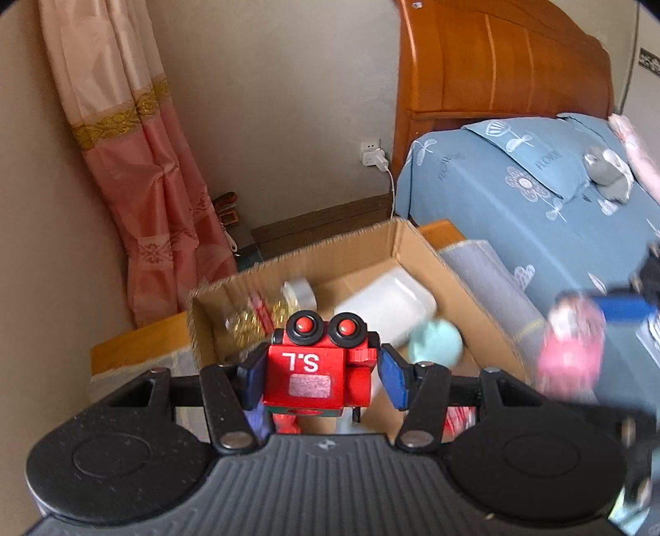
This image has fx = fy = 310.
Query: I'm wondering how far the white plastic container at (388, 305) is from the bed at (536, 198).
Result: Looks like 26.8 inches.
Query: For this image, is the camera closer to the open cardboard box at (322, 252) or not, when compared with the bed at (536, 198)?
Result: Yes.
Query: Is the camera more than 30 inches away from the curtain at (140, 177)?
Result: No.
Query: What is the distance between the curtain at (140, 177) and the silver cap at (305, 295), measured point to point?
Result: About 19.4 inches apart.
